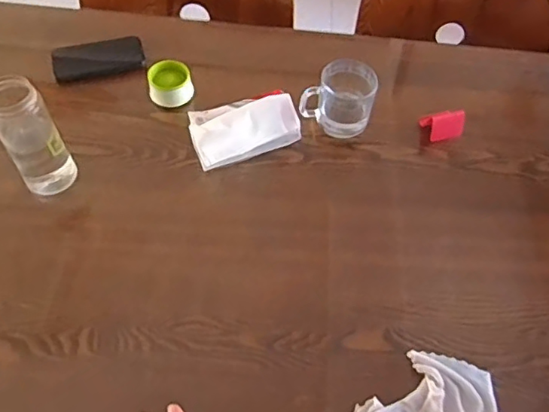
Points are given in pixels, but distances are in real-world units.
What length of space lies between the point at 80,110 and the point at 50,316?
1.097 ft

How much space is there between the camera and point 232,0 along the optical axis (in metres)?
1.077

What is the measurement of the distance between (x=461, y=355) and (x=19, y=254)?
61.2 cm

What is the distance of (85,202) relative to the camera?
2.804ft

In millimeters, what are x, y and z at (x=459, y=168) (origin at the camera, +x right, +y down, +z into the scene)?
(307, -62, 881)

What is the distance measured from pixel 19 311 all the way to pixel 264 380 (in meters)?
0.326

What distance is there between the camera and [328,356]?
724 millimetres

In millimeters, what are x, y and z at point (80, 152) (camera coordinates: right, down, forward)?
(-294, -85, 885)

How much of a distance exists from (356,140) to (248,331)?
1.187 ft

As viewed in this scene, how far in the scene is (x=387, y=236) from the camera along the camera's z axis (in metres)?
0.800

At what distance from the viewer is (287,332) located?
2.446ft

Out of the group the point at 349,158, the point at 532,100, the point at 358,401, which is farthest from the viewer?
the point at 532,100

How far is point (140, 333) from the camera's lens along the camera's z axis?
29.49 inches

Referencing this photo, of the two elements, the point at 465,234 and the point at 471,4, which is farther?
the point at 471,4

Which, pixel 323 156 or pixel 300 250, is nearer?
pixel 300 250

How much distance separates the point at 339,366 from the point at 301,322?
0.246ft

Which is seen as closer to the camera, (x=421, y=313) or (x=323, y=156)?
(x=421, y=313)

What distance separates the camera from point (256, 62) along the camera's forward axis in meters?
0.992

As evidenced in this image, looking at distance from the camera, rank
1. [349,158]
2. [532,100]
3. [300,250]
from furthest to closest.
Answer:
[532,100] > [349,158] > [300,250]

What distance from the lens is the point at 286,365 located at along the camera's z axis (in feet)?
2.365

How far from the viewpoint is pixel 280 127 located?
84.7 cm

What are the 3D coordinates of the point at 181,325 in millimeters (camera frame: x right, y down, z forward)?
(-117, 154, 755)

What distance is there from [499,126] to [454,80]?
0.396 feet
